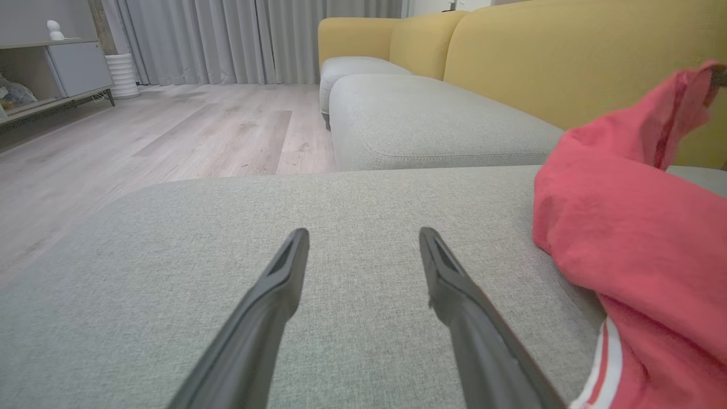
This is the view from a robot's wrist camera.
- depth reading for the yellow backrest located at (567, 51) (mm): 738
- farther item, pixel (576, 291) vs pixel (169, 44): pixel (169, 44)
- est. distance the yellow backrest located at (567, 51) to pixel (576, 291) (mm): 850
